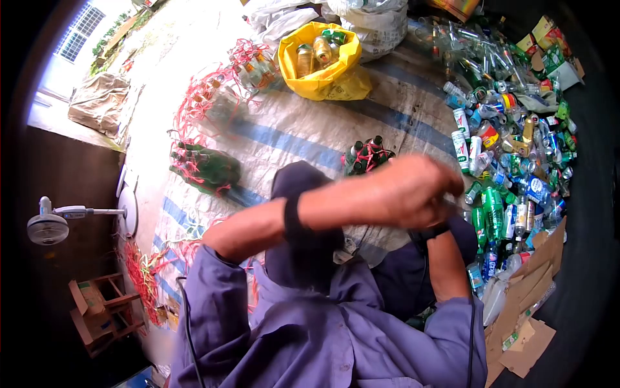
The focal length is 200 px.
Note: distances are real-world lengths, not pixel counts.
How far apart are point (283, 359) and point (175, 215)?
1121 mm

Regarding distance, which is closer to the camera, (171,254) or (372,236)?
(372,236)

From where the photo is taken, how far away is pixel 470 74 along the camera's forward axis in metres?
0.76

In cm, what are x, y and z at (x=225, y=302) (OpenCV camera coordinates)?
(-11.7, 13.0, 19.2)

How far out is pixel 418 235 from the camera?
38.4cm

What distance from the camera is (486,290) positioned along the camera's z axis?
57.0 centimetres

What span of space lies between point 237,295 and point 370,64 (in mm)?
1155

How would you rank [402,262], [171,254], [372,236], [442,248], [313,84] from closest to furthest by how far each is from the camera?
[442,248]
[402,262]
[313,84]
[372,236]
[171,254]

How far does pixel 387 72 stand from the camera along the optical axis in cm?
87.5

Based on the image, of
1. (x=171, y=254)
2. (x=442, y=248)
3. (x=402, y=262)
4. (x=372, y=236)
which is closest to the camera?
(x=442, y=248)

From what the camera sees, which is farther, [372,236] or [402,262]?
[372,236]

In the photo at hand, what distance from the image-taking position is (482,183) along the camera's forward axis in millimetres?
723

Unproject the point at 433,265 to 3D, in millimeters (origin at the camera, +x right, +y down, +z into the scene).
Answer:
(219, 141, 335)

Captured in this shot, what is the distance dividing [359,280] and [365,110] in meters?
0.73

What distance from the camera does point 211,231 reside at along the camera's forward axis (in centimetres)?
25.4

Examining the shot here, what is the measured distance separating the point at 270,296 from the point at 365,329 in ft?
0.84

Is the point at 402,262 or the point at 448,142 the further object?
the point at 448,142

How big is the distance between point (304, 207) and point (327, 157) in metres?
0.65

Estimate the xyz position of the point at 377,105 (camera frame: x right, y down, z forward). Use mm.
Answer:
(253, -417, 848)

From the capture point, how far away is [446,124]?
0.81 m

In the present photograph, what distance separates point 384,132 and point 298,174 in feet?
2.06

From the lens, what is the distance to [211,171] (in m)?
0.73

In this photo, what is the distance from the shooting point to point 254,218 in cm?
22.4
